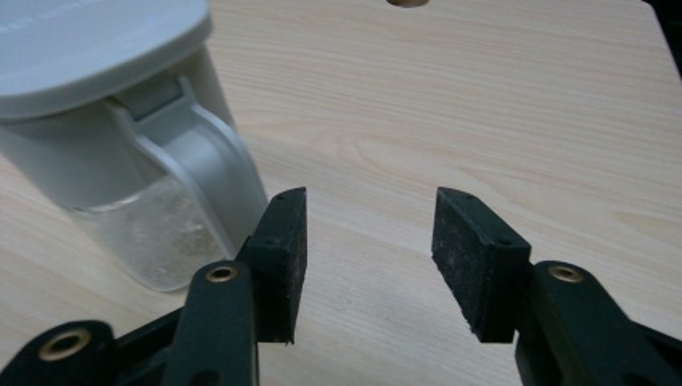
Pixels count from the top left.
Query: Any idea how far the surface at <383, 108> is from the surface at <618, 174>? Tell me briefly.
Result: The surface at <618, 174> lies at a distance from the surface at <383, 108> of about 15.6 cm.
Query: Determine whether the surface at <618, 174> is positioned at a distance of less than 10 cm from the camera. Reply YES or NO.
Result: NO
Query: So how far is the surface at <628, 166> from the surface at <401, 251>? Tell me briefly.
Result: The estimated distance from the surface at <401, 251> to the surface at <628, 166> is 16.3 cm.
